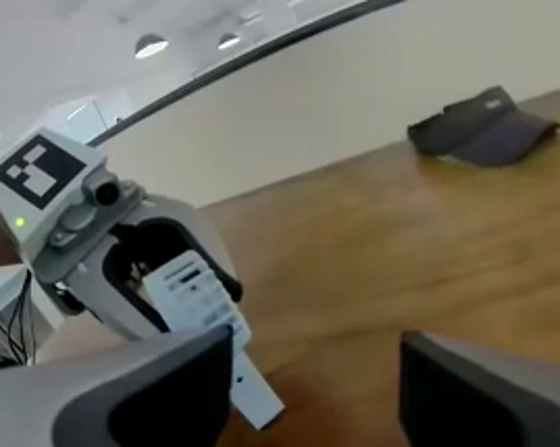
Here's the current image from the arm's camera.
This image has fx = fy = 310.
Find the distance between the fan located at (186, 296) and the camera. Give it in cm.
18.7
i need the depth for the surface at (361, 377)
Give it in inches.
8.4
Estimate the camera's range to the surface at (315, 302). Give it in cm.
30.4
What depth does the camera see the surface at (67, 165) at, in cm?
21.5
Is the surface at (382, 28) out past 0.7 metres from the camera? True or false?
False
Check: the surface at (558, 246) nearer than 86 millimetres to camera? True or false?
False
